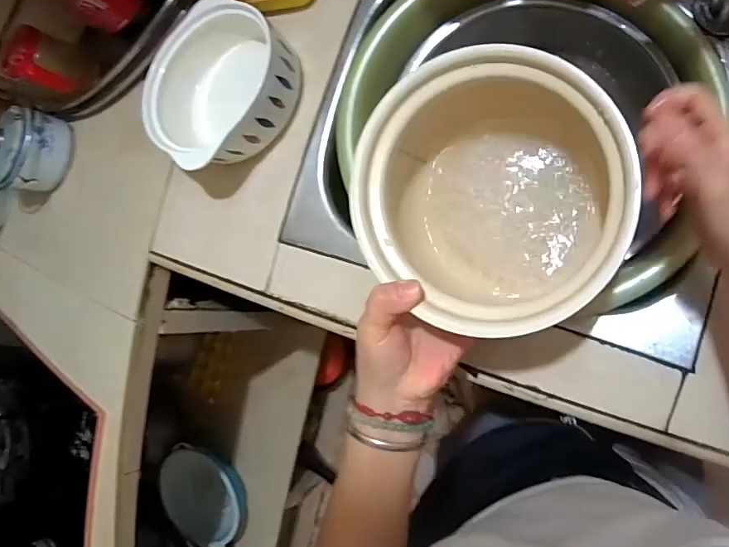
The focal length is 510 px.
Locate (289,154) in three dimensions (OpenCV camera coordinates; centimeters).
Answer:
(-8.1, -12.7, 53.0)

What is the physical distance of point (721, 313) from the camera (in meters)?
0.351

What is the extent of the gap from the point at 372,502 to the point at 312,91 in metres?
0.410

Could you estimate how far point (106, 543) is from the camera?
632 millimetres

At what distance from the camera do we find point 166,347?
1.258 meters

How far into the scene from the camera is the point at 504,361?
16.83 inches

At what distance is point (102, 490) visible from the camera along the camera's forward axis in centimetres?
62.6

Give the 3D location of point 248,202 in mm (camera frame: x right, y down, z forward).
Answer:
(-127, -78, 544)

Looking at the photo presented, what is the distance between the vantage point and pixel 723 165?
221 mm

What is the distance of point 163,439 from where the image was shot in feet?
4.349

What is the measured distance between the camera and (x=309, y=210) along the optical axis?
0.526 meters

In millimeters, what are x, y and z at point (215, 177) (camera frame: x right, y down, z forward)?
(-175, -113, 571)

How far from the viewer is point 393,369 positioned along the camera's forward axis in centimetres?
33.6
